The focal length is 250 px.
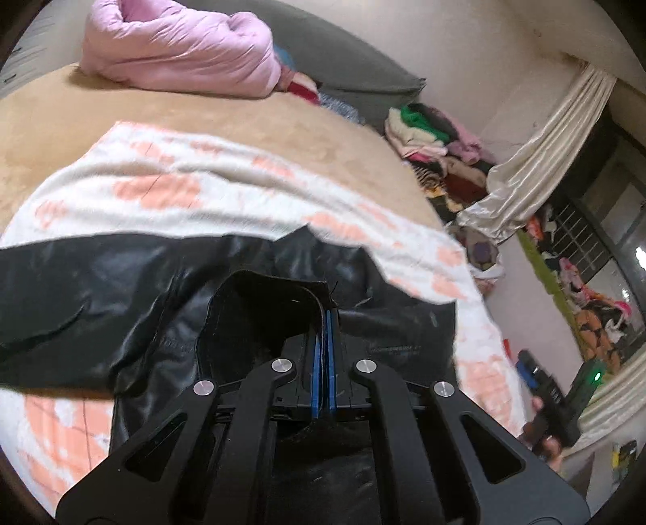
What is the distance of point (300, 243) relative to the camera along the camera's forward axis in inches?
13.27

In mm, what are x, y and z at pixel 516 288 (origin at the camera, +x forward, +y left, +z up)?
(1455, -1467, -240)

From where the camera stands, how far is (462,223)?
159.8 centimetres

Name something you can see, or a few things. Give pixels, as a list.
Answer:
- black leather jacket [101,290]

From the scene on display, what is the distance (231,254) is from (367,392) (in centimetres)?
24.3

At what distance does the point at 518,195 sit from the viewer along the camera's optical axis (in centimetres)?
138.8

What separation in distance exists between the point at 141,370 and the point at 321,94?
1.849 metres

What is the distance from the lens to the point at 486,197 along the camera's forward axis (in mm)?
1602

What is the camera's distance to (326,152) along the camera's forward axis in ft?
2.508

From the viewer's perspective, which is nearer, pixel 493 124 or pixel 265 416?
pixel 265 416

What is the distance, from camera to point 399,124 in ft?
5.057

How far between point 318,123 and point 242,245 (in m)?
0.931

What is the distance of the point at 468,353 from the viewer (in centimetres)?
43.0

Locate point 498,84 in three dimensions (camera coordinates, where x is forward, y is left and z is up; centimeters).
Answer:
(156.0, -176.7, 174.3)

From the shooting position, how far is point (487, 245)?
1461mm

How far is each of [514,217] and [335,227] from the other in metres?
1.778

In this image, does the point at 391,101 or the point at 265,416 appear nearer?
the point at 265,416

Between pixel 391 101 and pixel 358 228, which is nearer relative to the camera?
pixel 358 228
